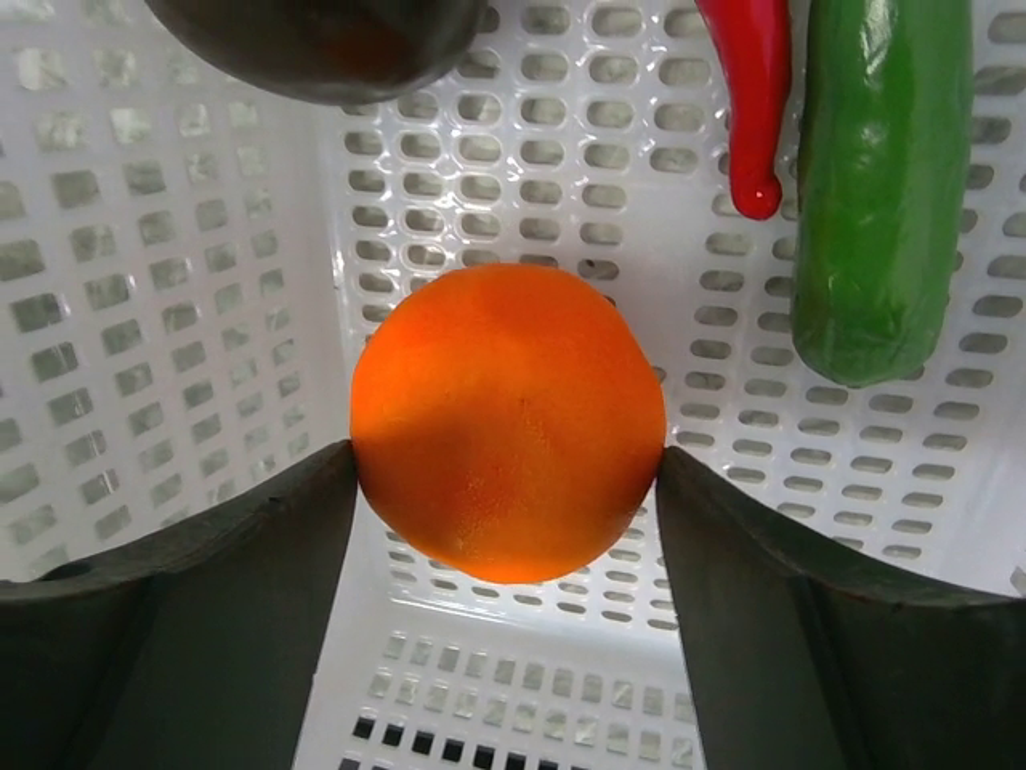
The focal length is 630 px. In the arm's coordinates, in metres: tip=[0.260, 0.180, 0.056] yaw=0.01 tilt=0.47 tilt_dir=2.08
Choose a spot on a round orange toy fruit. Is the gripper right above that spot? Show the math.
Round orange toy fruit: pixel (507, 413)
Going straight down, the gripper lands at: (503, 459)
Error right in the image ≈ 0.006 m
Error up in the image ≈ 0.022 m
Image right, in the arm's axes = (cos(yaw), sin(yaw)) = (cos(0.01), sin(0.01)) = (1.000, 0.010)
Image up, in the arm's axes = (-sin(yaw), cos(yaw)) = (-0.010, 1.000)
Move = error right × image right + error up × image up = 0.006 × (1.000, 0.010) + 0.022 × (-0.010, 1.000) = (0.006, 0.022) m
Goal = tip + move = (0.260, 0.180) + (0.006, 0.022) = (0.266, 0.202) m
Distance to move = √(0.006² + 0.022²) = 0.023 m
Lined up (within 0.02 m)? 0.023 ≥ 0.02, so no
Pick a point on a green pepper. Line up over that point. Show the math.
Green pepper: pixel (888, 87)
Going straight down, the gripper lands at: (503, 459)
Error right in the image ≈ 0.069 m
Error up in the image ≈ 0.079 m
Image right, in the arm's axes = (cos(yaw), sin(yaw)) = (cos(0.01), sin(0.01)) = (1.000, 0.010)
Image up, in the arm's axes = (-sin(yaw), cos(yaw)) = (-0.010, 1.000)
Move = error right × image right + error up × image up = 0.069 × (1.000, 0.010) + 0.079 × (-0.010, 1.000) = (0.068, 0.080) m
Goal = tip + move = (0.260, 0.180) + (0.068, 0.080) = (0.328, 0.260) m
Distance to move = √(0.068² + 0.080²) = 0.105 m
Lined up already (within 0.02 m)? 0.105 ≥ 0.02, so no
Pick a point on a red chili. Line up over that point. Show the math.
Red chili: pixel (749, 31)
Going straight down, the gripper lands at: (503, 459)
Error right in the image ≈ 0.045 m
Error up in the image ≈ 0.089 m
Image right, in the arm's axes = (cos(yaw), sin(yaw)) = (cos(0.01), sin(0.01)) = (1.000, 0.010)
Image up, in the arm's axes = (-sin(yaw), cos(yaw)) = (-0.010, 1.000)
Move = error right × image right + error up × image up = 0.045 × (1.000, 0.010) + 0.089 × (-0.010, 1.000) = (0.044, 0.089) m
Goal = tip + move = (0.260, 0.180) + (0.044, 0.089) = (0.304, 0.269) m
Distance to move = √(0.044² + 0.089²) = 0.099 m
Lined up already (within 0.02 m)? 0.099 ≥ 0.02, so no
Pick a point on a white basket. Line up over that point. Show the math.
White basket: pixel (194, 217)
Going straight down, the gripper lands at: (503, 459)
Error right in the image ≈ -0.071 m
Error up in the image ≈ 0.053 m
Image right, in the arm's axes = (cos(yaw), sin(yaw)) = (cos(0.01), sin(0.01)) = (1.000, 0.010)
Image up, in the arm's axes = (-sin(yaw), cos(yaw)) = (-0.010, 1.000)
Move = error right × image right + error up × image up = -0.071 × (1.000, 0.010) + 0.053 × (-0.010, 1.000) = (-0.072, 0.052) m
Goal = tip + move = (0.260, 0.180) + (-0.072, 0.052) = (0.188, 0.232) m
Distance to move = √((-0.072)² + 0.052²) = 0.089 m
Lined up already (within 0.02 m)? 0.089 ≥ 0.02, so no
